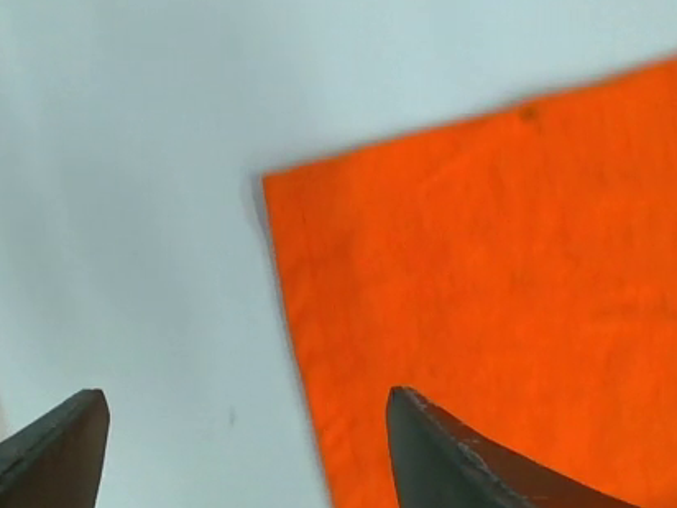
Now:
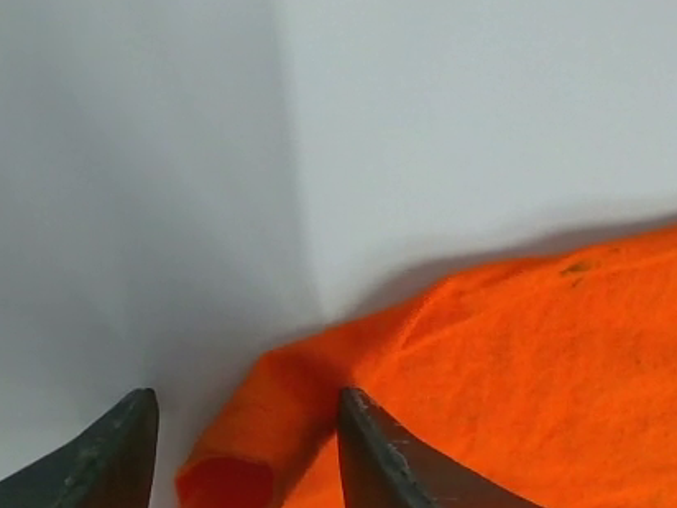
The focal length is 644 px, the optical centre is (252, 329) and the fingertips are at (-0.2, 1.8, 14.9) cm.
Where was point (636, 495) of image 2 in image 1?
[642, 296]
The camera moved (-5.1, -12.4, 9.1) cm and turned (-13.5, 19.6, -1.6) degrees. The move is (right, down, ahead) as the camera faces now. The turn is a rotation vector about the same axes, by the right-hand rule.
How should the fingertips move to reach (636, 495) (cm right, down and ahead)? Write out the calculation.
Match in image 1: (642, 296)
Lens distortion: small
Without the rotation = (642, 296) rotated by (13.5, -19.6, 1.6) degrees = (394, 160)
Disparity in y = 160 − 495 = -335 px
Pixels from centre = 160 − 329 = -169 px
Depth = (focal length × move down − pixels from centre × move ahead) / disparity = (644 × (-12.4) − (-169) × 9.1) / (-335) = (-7985.6 − (-1537.9)) / (-335) = -6447.7 / (-335) = 19.2 cm
Right of the camera ≈ 11.6 cm
Down from the camera ≈ 5.0 cm
From the fingertips = (right, down, depth) − fingertips = (11.6, 5.0, 19.2) − (-0.2, 1.8, 14.9) = (11.8, 3.2, 4.3) cm
Is that point where the fingertips would close? no
